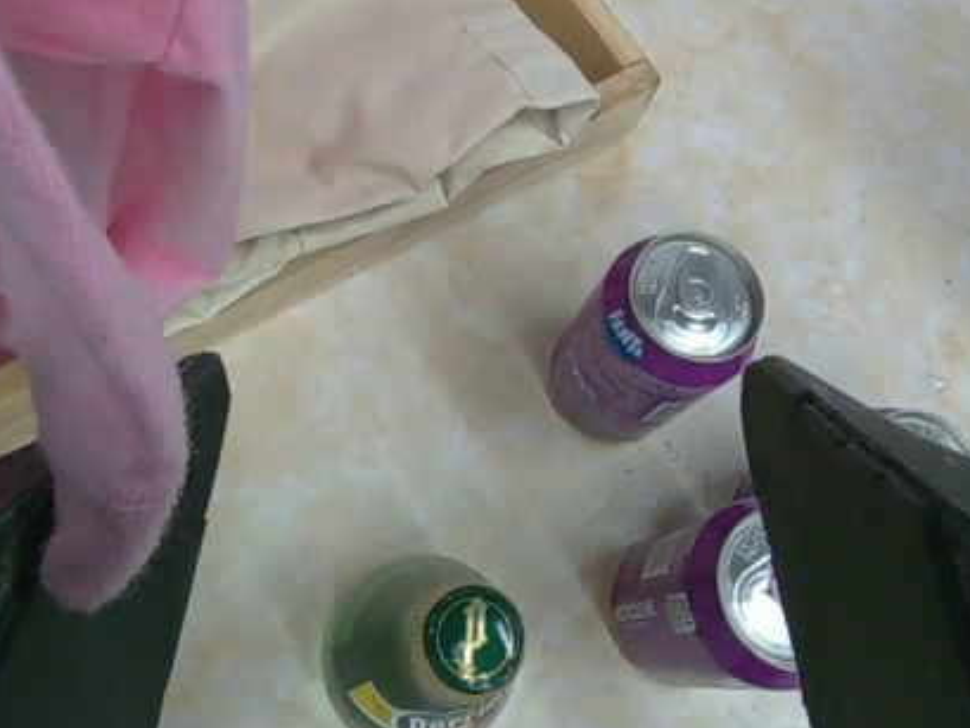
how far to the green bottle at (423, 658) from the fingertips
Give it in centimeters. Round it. ~11 centimeters
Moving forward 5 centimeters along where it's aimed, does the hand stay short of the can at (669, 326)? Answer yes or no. yes
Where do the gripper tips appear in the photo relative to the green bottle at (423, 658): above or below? above
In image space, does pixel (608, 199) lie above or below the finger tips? above
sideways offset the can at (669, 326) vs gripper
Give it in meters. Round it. right: 0.07 meters
